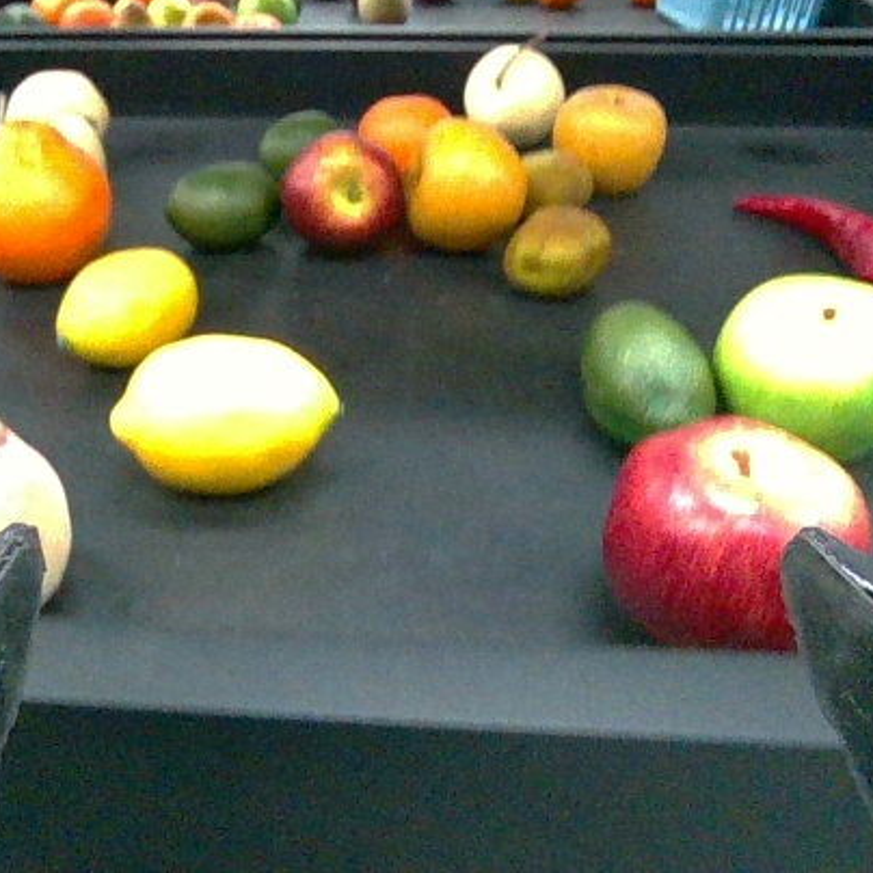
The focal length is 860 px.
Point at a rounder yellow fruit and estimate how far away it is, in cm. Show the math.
Pixel: (124, 303)
Endpoints: (62, 345), (189, 268)
Apparent span = sqrt((189 - 62)^2 + (345 - 268)^2) = 149 px
True span ≈ 8.4 cm
Depth = focal length * true span / apparent span = 860 * 8.4 / 149 = 48.5 cm
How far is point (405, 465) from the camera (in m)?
0.40
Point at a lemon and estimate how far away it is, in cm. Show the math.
Pixel: (223, 411)
Endpoints: (155, 479), (288, 346)
Apparent span = sqrt((288 - 155)^2 + (479 - 346)^2) = 188 px
True span ≈ 8.3 cm
Depth = focal length * true span / apparent span = 860 * 8.3 / 188 = 38.0 cm
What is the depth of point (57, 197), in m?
0.53
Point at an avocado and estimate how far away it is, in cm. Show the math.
Pixel: (649, 370)
Endpoints: (581, 390), (698, 346)
Apparent span = sqrt((698 - 581)^2 + (390 - 346)^2) = 125 px
True span ≈ 5.6 cm
Depth = focal length * true span / apparent span = 860 * 5.6 / 125 = 38.5 cm
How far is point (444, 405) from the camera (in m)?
0.44
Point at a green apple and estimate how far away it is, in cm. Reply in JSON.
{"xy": [822, 361], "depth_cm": 36.1}
